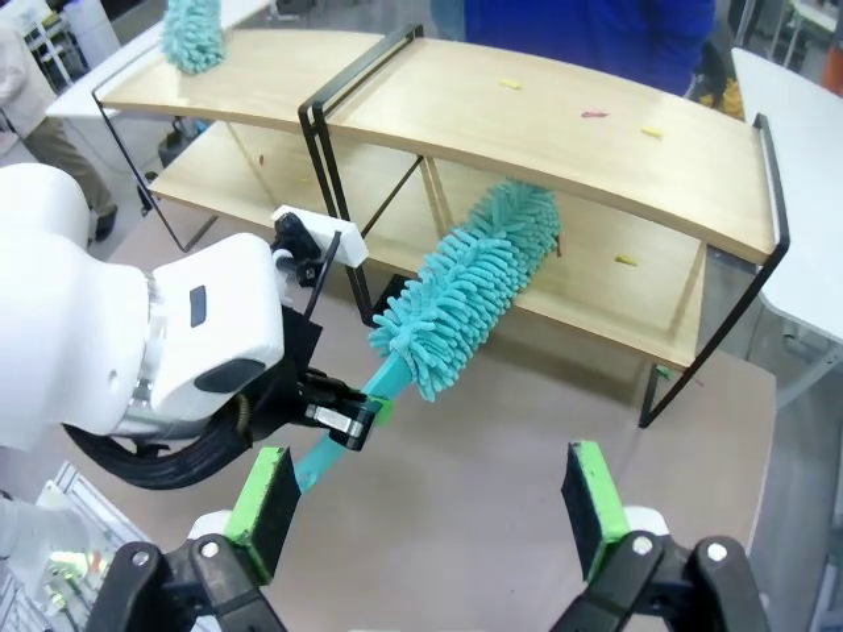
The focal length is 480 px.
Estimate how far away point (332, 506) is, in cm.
55.5
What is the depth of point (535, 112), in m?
0.39
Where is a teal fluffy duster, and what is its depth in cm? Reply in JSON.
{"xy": [445, 312], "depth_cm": 41.6}
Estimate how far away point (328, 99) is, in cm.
39.6
